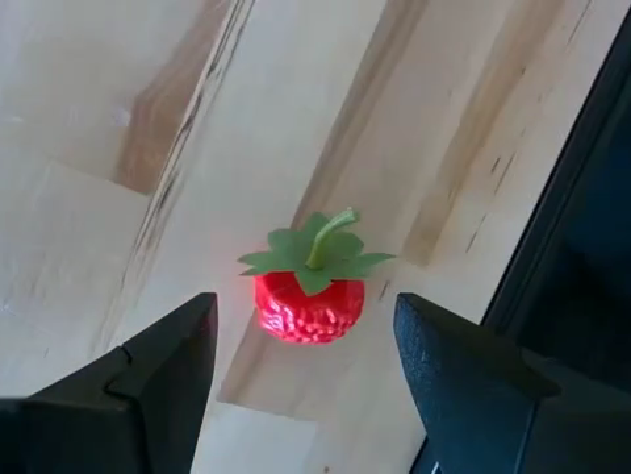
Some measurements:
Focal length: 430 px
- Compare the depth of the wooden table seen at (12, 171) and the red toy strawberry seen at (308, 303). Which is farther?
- the red toy strawberry
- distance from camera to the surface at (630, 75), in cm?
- 16.3 cm
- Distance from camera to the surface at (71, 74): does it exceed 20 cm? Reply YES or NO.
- NO
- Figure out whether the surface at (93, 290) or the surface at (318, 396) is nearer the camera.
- the surface at (93, 290)
